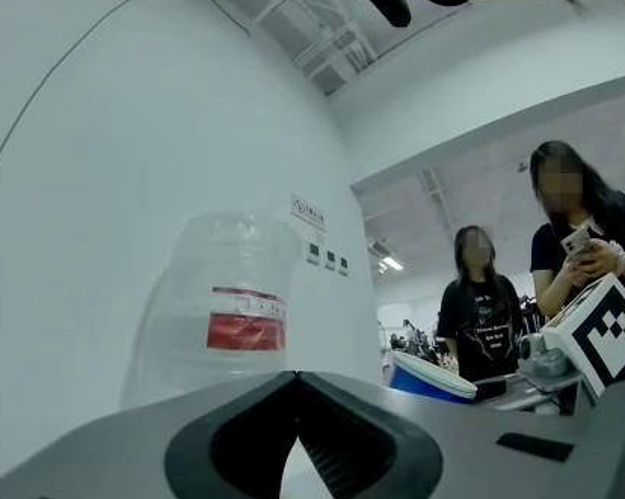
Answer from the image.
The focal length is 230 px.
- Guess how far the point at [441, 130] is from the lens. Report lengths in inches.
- Depth: 52.3 in.
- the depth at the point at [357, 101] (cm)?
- The camera is 183.5 cm from the point at [357, 101].
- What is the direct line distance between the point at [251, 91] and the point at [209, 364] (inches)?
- 48.1 in or so.
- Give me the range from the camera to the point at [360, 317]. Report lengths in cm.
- The depth is 128.2 cm.
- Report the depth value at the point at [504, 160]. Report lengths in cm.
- The depth is 282.6 cm.
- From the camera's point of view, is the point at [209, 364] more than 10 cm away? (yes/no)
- Yes.
